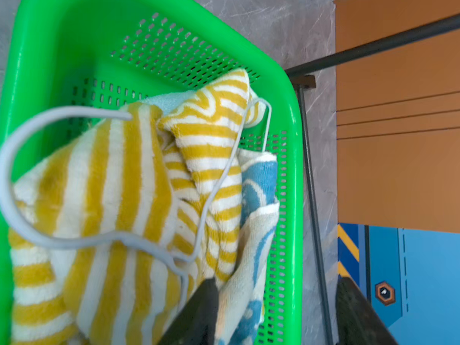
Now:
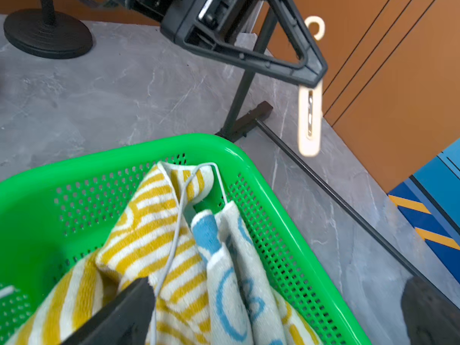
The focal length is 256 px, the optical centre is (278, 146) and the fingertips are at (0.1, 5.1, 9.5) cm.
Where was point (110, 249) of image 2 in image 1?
[185, 124]
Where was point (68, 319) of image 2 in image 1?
[149, 180]
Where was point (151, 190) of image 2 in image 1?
[236, 94]
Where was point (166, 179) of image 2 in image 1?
[247, 94]
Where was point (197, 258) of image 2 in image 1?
[240, 189]
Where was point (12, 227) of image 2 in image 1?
[93, 13]
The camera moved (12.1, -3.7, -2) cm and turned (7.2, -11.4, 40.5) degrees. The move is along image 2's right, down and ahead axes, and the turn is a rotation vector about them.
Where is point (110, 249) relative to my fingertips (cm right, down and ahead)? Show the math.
In image 1: (185, 124)
Lens distortion: small
Without the rotation = (185, 124) rotated by (-7.2, 11.4, -40.5) degrees = (253, 200)
Parallax in x = 253 - 110 = 143 px
Pixels from centre = 253 - 278 = -25 px
Depth = (focal length · move right - pixels from centre · move ahead) / parallax = (256 · 12.1 - (-25) · (-2)) / 143 = (3097.6 - 50) / 143 = 3047.6 / 143 = 21.3 cm
Right of the camera ≈ -14.0 cm
Down from the camera ≈ 8.1 cm
Offset = (right, down, depth) - fingertips = (-14.0, 8.1, 21.3) - (0.1, 5.1, 9.5) = (-14.1, 3.0, 11.8) cm
Between the fingers? no
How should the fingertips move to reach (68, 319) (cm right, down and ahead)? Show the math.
In image 1: (149, 180)
Lens distortion: small
Without the rotation = (149, 180) rotated by (-7.2, 11.4, -40.5) degrees = (261, 266)
Parallax in x = 261 - 68 = 193 px
Pixels from centre = 261 - 278 = -17 px
Depth = (focal length · move right - pixels from centre · move ahead) / parallax = (256 · 12.1 - (-17) · (-2)) / 193 = (3097.6 - 34) / 193 = 3063.6 / 193 = 15.9 cm
Right of the camera ≈ -13.0 cm
Down from the camera ≈ 10.1 cm
Offset = (right, down, depth) - fingertips = (-13.0, 10.1, 15.9) - (0.1, 5.1, 9.5) = (-13.1, 5.0, 6.4) cm
Between the fingers? no
